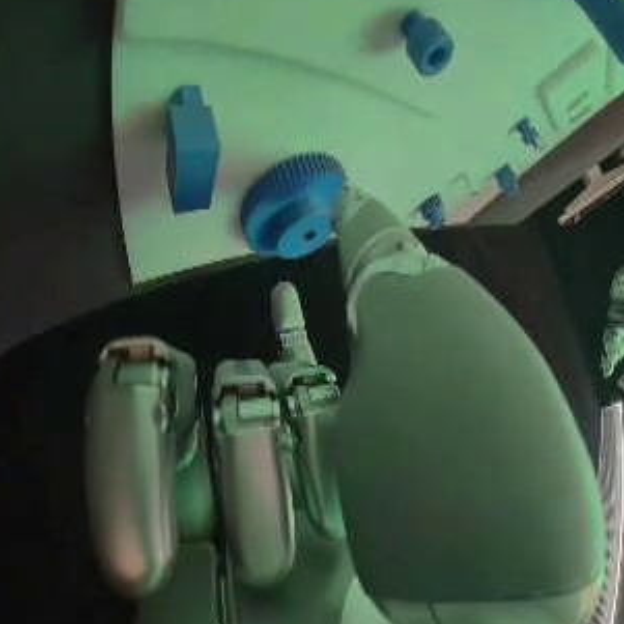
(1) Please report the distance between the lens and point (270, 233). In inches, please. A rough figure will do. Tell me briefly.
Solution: 6 inches, roughly.
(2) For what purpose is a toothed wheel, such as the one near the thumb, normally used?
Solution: It is normally used to transmit rotational motion between parts of a machine.
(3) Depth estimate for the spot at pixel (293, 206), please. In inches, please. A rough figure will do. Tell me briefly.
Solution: I'd estimate 5 inches.
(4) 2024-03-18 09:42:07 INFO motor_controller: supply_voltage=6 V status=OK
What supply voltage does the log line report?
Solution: 6 V
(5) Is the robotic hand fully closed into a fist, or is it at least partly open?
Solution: Partly open
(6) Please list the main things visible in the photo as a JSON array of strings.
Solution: ["robotic hand", "blue gear", "blue rectangular block with a tab", "blue cylindrical part", "small blue parts", "pale board"]
